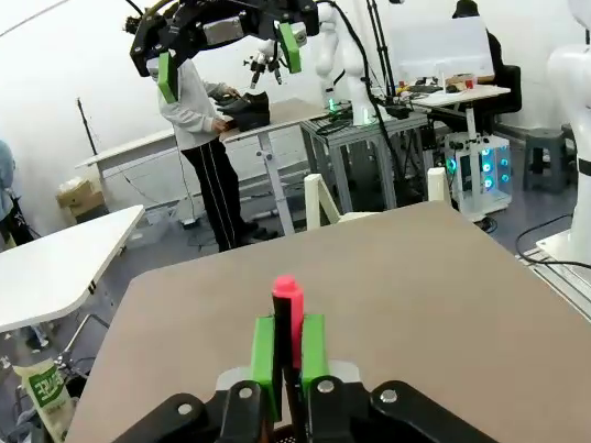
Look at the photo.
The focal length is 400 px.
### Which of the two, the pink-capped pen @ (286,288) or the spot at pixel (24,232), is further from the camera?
The spot at pixel (24,232).

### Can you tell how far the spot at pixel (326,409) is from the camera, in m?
0.10 m.

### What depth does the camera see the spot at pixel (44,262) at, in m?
0.92 m.

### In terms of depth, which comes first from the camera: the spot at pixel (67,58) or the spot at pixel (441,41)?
The spot at pixel (441,41).

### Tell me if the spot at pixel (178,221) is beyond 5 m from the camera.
No.

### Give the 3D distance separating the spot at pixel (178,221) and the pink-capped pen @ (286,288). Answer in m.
3.76 m.

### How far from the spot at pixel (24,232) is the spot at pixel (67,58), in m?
1.81 m.

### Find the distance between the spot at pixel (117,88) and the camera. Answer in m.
3.54 m.

